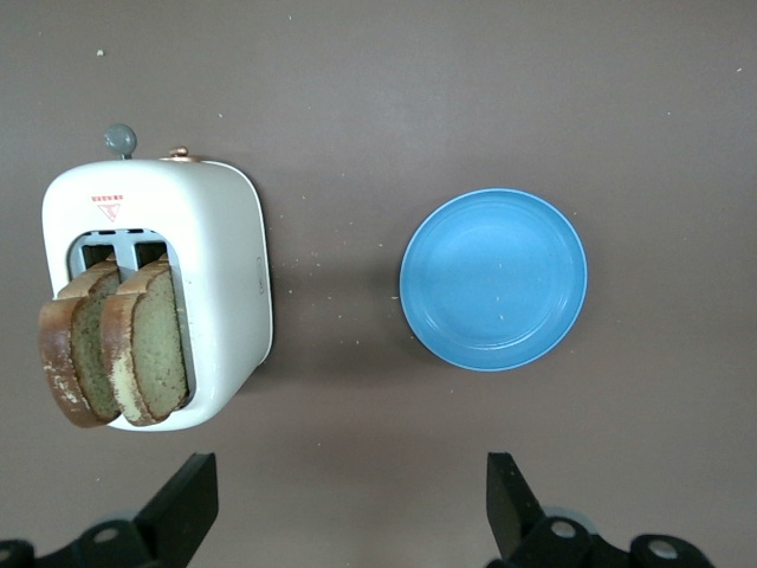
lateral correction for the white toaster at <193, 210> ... left
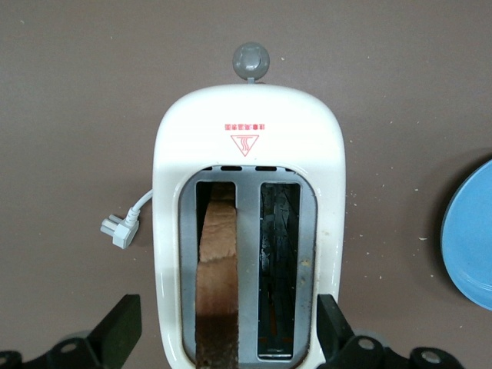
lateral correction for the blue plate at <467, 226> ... right
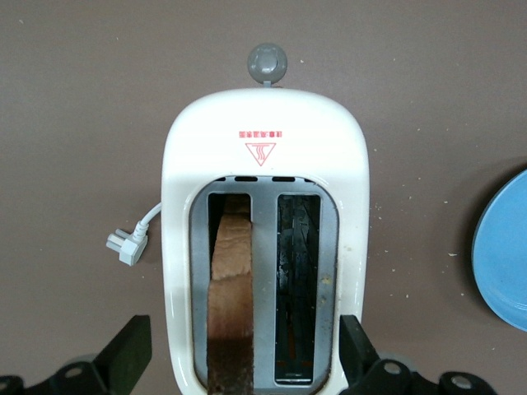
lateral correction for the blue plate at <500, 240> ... right
